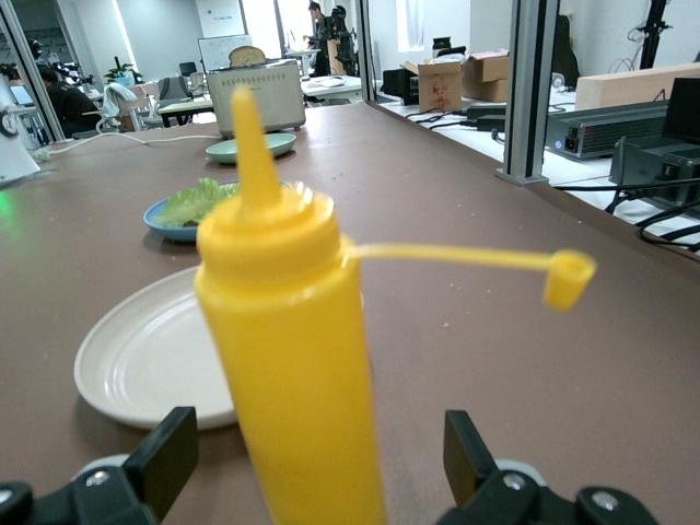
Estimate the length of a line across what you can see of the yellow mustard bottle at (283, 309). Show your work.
Real size ≈ 4.1 cm
Edge pixels: (206, 318), (360, 301)
Apparent size = √((360 - 206)² + (318 - 301)²) = 155 px
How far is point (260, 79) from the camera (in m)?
1.117
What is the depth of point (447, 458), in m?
0.142
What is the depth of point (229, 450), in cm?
22.8
